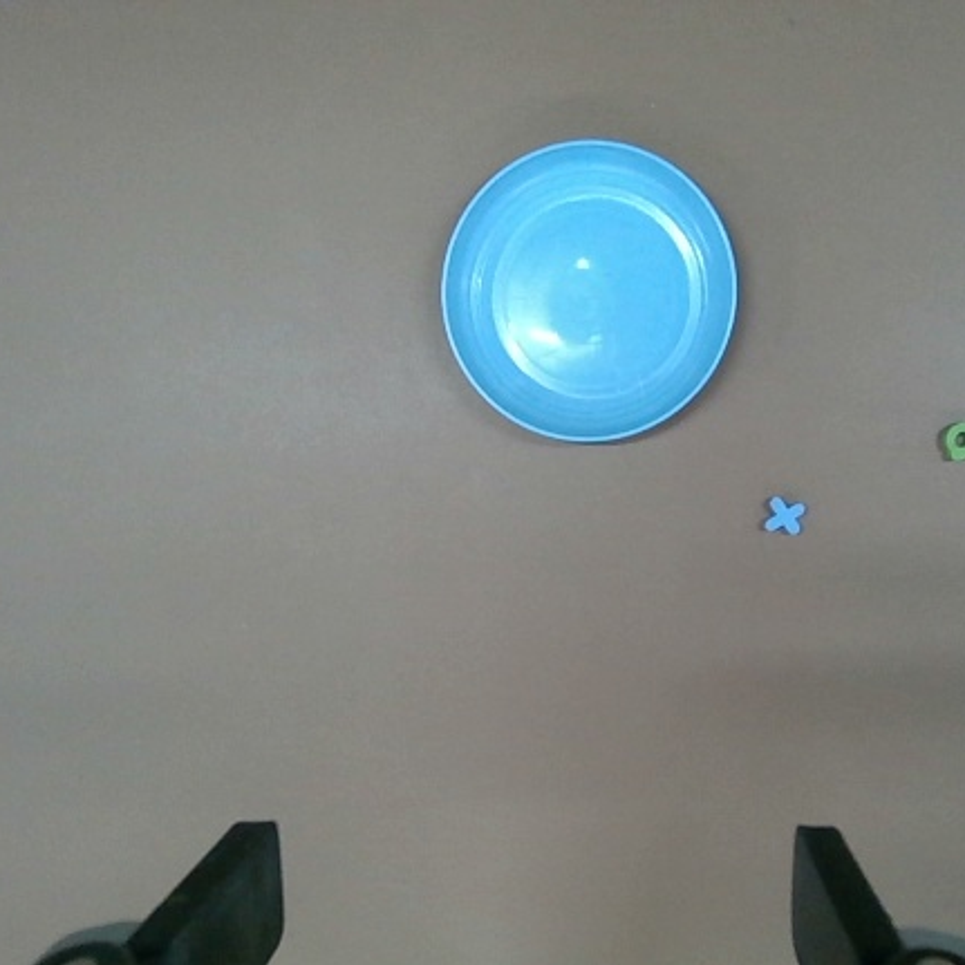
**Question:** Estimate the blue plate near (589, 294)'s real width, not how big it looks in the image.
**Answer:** 20.0 centimetres

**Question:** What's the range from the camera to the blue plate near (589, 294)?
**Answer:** 60.2 centimetres

